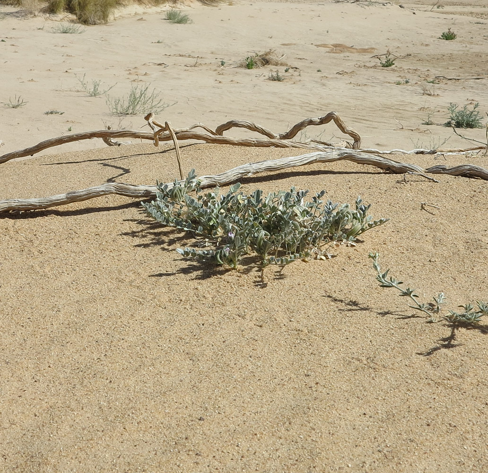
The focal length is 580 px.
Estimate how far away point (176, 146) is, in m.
3.070
